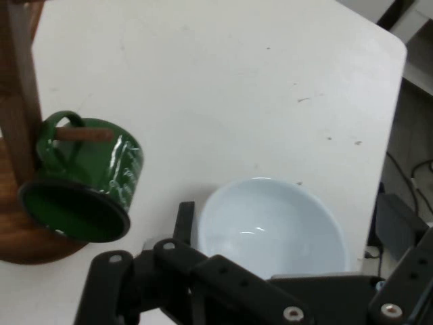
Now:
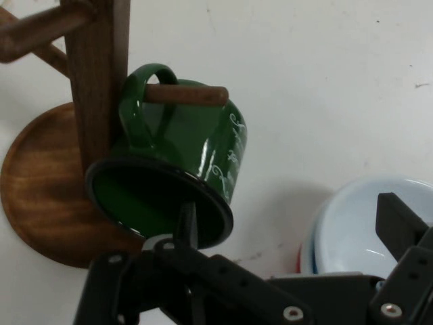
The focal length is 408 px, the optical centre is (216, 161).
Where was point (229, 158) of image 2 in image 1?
[124, 174]
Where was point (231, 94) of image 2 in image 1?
[144, 118]
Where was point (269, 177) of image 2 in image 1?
[177, 183]
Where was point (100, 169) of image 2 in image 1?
[27, 190]
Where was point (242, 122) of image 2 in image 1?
[137, 146]
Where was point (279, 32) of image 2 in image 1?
[184, 63]
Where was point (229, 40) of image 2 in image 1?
[141, 72]
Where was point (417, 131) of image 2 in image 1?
[298, 137]
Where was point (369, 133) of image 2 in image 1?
[259, 142]
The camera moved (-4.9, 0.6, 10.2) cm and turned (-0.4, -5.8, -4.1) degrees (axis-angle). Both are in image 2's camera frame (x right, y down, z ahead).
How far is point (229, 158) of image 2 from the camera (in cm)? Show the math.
Same point in image 1: (124, 174)
Lens distortion: small
Corrected for the turn = (124, 174) rotated by (0.4, 5.8, 4.1) degrees = (166, 166)
Disparity in x = 166 - 229 = -63 px
Pixels from centre = 166 - 216 = -50 px
Depth = (focal length * move right - pixels from centre * move ahead) / disparity = (408 * (-4.9) - (-50) * 10.2) / (-63) = (-1999.2 - (-510)) / (-63) = -1489.2 / (-63) = 23.6 cm
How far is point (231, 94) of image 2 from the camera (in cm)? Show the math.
Same point in image 1: (144, 118)
Lens distortion: small
Corrected for the turn = (144, 118) rotated by (0.4, 5.8, 4.1) degrees = (189, 112)
Disparity in x = 189 - 231 = -42 px
Pixels from centre = 189 - 216 = -27 px
Depth = (focal length * move right - pixels from centre * move ahead) / disparity = (408 * (-4.9) - (-27) * 10.2) / (-42) = (-1999.2 - (-275.4)) / (-42) = -1723.8 / (-42) = 41.0 cm
